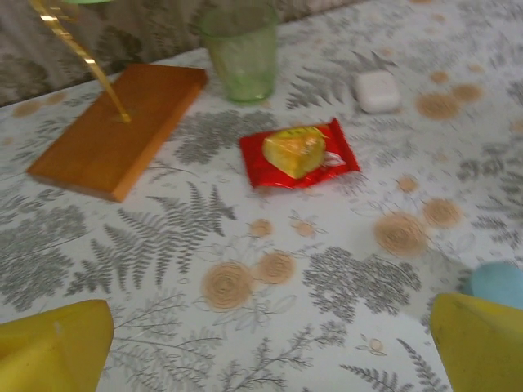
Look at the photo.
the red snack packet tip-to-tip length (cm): 10.1
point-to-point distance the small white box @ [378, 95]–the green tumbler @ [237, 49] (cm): 15.7
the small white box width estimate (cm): 4.4
